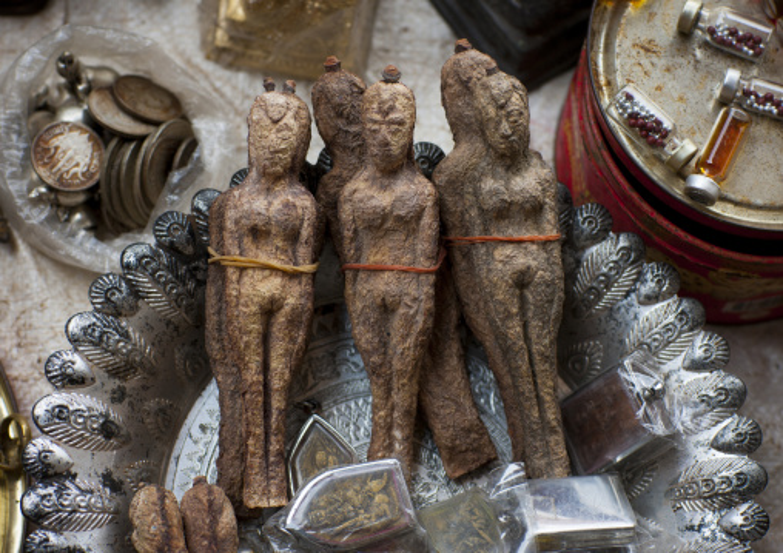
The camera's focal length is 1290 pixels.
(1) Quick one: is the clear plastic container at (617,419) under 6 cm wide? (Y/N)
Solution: Y
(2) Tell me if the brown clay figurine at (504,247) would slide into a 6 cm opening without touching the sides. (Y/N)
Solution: Y
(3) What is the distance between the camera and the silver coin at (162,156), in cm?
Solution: Roughly 51.6 cm.
